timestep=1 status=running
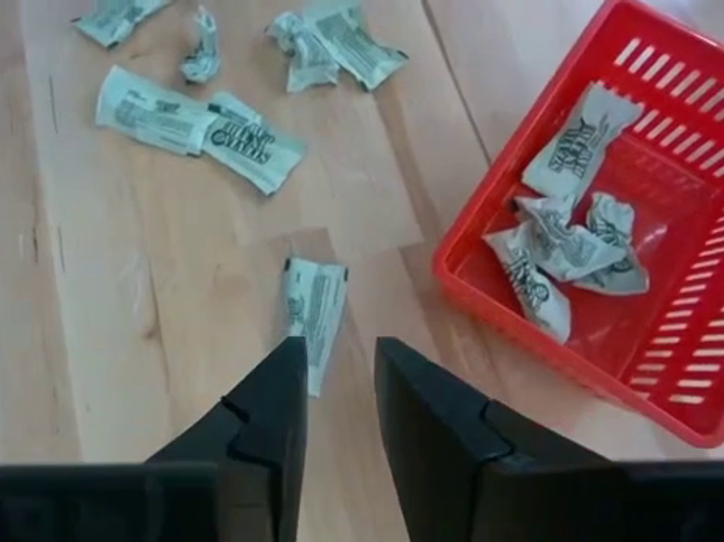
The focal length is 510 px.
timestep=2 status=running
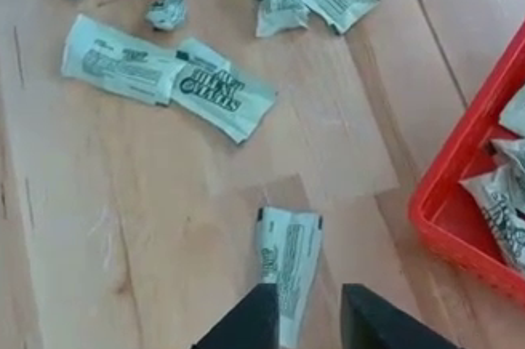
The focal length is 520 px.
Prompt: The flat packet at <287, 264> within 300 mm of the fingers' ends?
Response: Yes

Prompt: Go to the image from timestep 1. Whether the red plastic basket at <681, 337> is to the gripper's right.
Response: Yes

